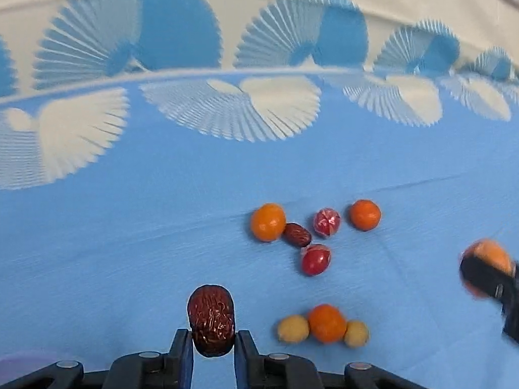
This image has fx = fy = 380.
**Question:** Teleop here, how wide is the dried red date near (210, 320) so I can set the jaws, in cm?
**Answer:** 1.9 centimeters

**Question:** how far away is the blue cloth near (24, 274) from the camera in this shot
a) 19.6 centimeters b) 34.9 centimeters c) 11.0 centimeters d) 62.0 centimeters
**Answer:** b)

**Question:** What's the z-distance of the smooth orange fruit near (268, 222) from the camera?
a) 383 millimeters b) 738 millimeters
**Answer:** a)

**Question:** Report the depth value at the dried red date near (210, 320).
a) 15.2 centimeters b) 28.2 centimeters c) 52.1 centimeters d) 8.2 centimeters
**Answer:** a)

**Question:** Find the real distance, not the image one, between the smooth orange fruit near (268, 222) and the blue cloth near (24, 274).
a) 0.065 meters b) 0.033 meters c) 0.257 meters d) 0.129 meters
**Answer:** c)

